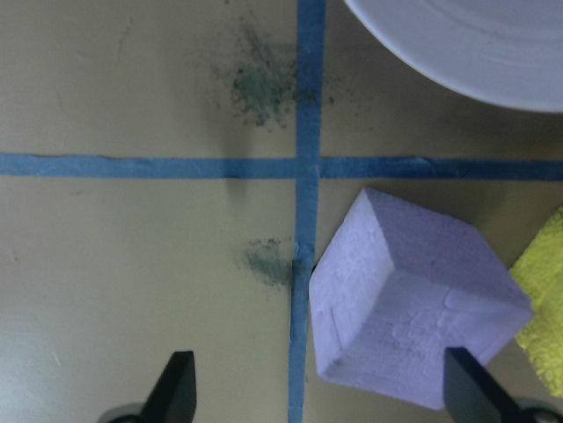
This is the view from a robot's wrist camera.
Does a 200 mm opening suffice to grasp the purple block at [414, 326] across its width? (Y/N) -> Y.
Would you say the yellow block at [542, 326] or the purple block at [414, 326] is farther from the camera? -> The yellow block.
